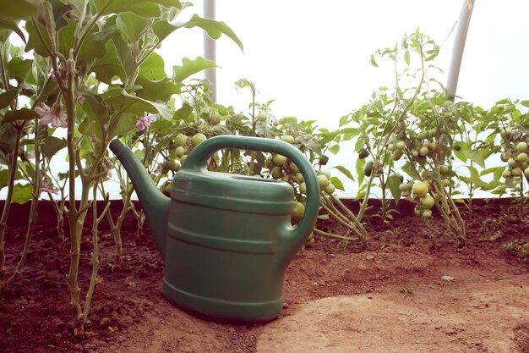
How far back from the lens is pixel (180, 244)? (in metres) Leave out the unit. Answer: 1.71
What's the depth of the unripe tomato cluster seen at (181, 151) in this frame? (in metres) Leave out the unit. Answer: 1.92
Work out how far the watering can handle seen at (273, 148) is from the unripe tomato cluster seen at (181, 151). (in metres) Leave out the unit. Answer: 0.32
